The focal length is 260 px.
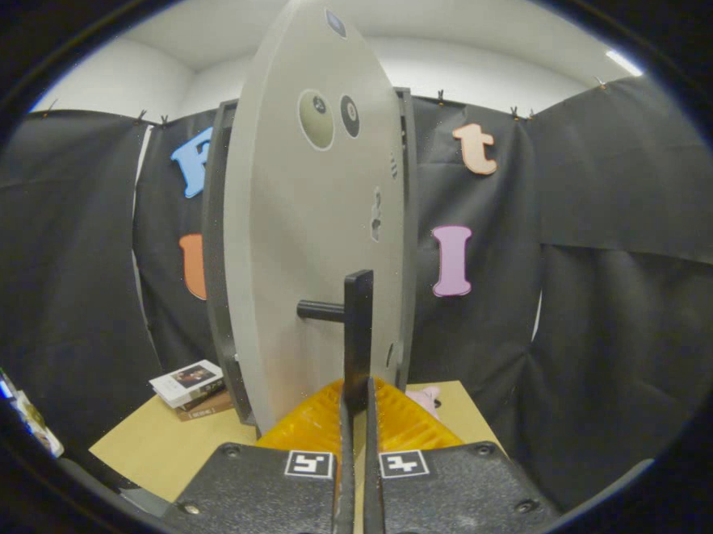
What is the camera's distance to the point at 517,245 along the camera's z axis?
1.001 m

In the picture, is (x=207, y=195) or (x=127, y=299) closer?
(x=207, y=195)

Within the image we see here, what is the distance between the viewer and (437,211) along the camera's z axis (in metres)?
1.013

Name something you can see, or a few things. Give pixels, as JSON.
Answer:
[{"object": "light wooden table", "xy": [161, 448]}, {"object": "shoe cabinet door", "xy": [305, 252]}]

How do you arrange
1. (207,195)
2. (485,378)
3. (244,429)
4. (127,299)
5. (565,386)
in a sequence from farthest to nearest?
(485,378), (127,299), (565,386), (244,429), (207,195)

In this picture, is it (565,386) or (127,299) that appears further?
(127,299)

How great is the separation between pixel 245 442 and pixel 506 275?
1.199 m

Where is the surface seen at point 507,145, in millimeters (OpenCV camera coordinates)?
(698, -666, 964)

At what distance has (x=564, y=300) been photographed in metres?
0.834

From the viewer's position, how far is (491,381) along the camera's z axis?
3.542 ft

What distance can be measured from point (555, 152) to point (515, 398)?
4.588 ft

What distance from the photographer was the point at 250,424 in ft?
1.622

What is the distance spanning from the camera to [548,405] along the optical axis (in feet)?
2.572

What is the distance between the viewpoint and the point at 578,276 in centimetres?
76.1

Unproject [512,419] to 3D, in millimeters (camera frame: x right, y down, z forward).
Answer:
(859, 925, 1017)

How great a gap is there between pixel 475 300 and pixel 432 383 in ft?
1.447

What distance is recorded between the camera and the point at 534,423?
0.830 m

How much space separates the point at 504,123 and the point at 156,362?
7.189ft
